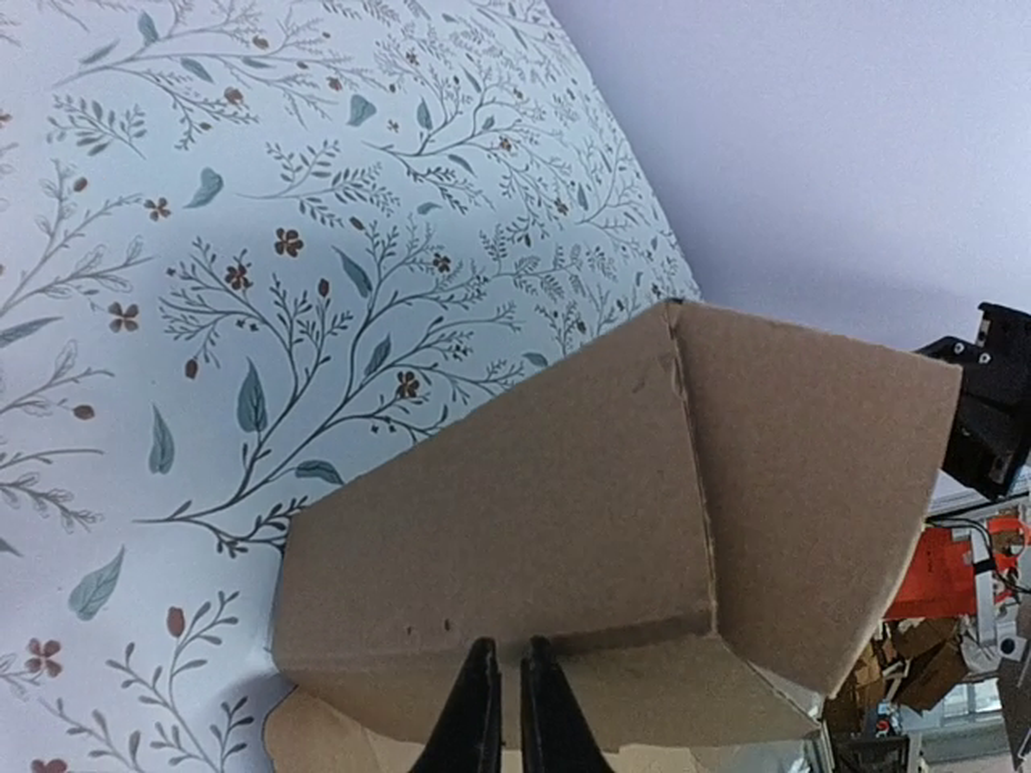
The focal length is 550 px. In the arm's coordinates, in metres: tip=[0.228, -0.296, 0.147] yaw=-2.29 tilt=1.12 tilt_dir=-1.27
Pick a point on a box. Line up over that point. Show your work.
Box: at (693, 506)
Where the gripper would land: (235, 619)
Offset right in the picture ≈ 0.005 m
Offset up in the picture ≈ 0.025 m
Picture right, in the arm's axes = (cos(yaw), sin(yaw)) = (cos(-2.29), sin(-2.29)) = (-0.659, -0.752)
Picture up, in the arm's axes = (-sin(yaw), cos(yaw)) = (0.752, -0.659)
Move = offset right · picture right + offset up · picture up = 0.005 · (-0.659, -0.752) + 0.025 · (0.752, -0.659) = (0.016, -0.020) m
New position = tip + move = (0.228, -0.296) + (0.016, -0.020) = (0.244, -0.316) m
Distance to move = √(0.016² + (-0.020)²) = 0.026 m
Lined up before the move (within 0.02 m)? 0.026 ≥ 0.02, so no
